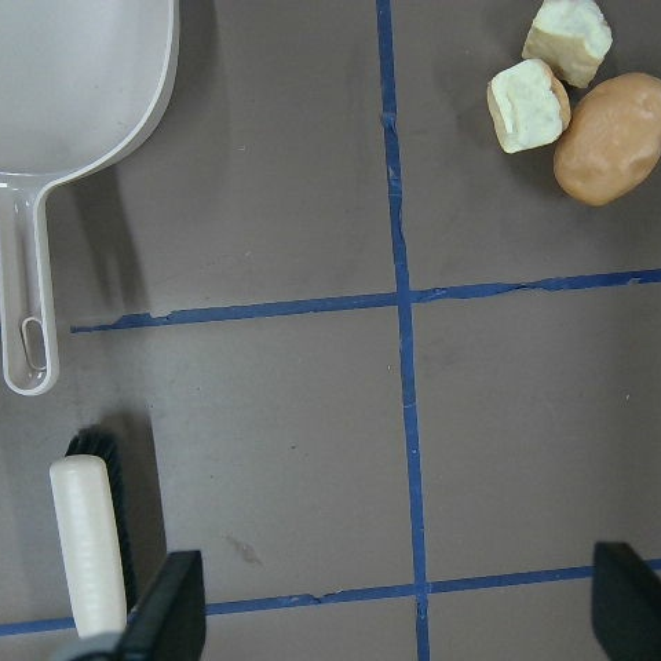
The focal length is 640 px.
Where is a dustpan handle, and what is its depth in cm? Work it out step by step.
Position in the image: (29, 338)
Edges: (16, 188), (31, 394)
Span in pixels = √((31 − 16)² + (394 − 188)²) = 207 px
Physical span ≈ 13.3 cm
Distance = focal length × physical span ÷ span in pixels = 640 × 13.3 ÷ 207 = 41.1 cm
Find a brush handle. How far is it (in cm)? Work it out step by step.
Position in the image: (81, 488)
Edges: (76, 456), (102, 632)
Span in pixels = √((102 − 76)² + (632 − 456)²) = 178 px
Physical span ≈ 13.0 cm
Distance = focal length × physical span ÷ span in pixels = 640 × 13.0 ÷ 178 = 46.7 cm
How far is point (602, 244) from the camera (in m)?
0.485
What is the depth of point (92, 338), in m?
0.480
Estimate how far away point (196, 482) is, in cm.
50.0
